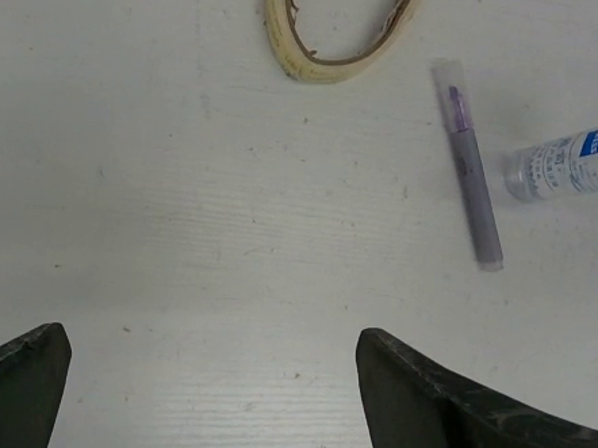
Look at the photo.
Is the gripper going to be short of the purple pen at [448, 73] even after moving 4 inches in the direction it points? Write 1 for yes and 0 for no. 1
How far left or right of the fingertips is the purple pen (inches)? Right by 5.1 inches.
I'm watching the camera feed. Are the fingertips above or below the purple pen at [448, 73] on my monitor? Below.
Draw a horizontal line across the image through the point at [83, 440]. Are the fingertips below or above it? Above.
